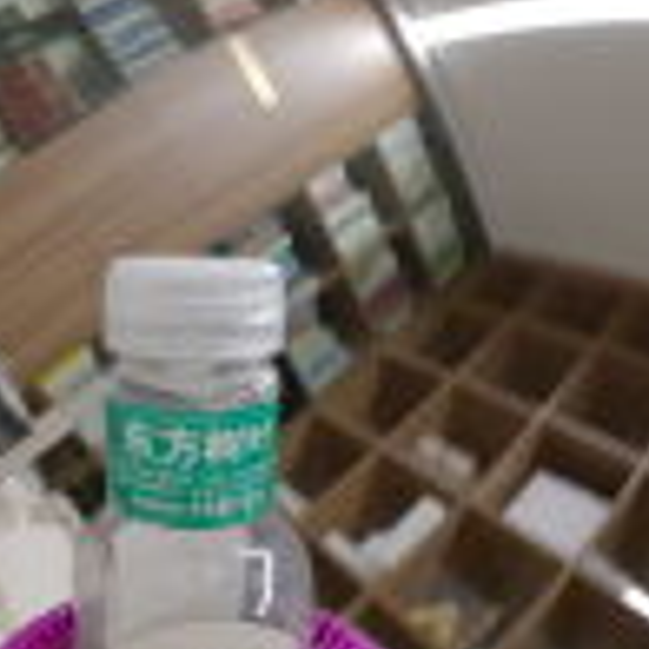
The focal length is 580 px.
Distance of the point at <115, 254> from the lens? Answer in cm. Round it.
about 214 centimeters
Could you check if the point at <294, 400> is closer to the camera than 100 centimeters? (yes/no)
no
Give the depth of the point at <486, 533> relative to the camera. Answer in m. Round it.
about 2.00 meters
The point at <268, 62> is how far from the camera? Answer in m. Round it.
about 2.39 meters
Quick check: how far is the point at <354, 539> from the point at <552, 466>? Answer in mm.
about 939 millimeters
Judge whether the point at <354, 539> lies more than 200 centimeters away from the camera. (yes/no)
yes
